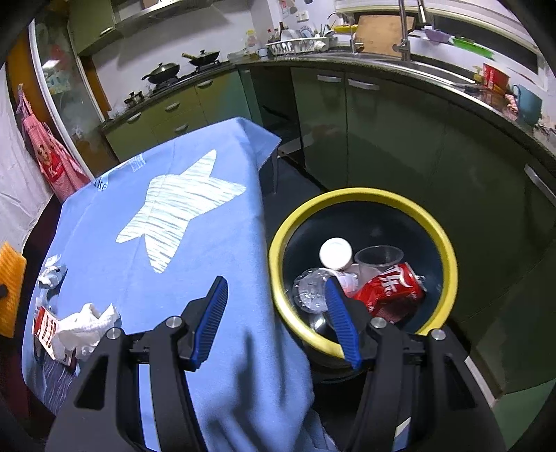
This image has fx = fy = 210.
Relative to the camera, the red can at (393, 289) sits at a depth of 22.3 centimeters.
Relative to the camera, the white-capped bottle at (335, 254) sits at a depth of 29.5 centimeters.
Relative to the camera, the yellow-rimmed trash bin at (448, 250) sits at a depth of 19.6 centimeters.
Relative to the camera, the spot at pixel (122, 260) sits at a depth of 23.1 centimeters.
Relative to the camera, the spot at pixel (271, 375) sits at a depth of 12.7 centimeters.
